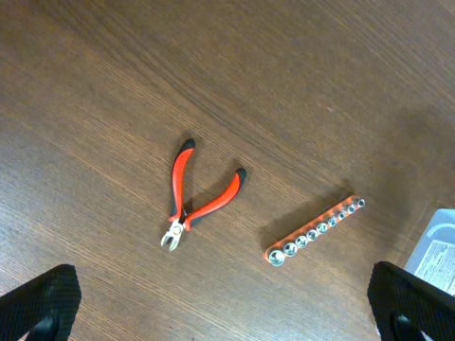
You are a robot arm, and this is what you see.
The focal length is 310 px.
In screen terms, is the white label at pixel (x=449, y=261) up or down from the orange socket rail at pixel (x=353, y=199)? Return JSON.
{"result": "down"}
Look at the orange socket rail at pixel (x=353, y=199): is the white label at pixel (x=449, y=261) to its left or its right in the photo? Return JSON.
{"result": "right"}
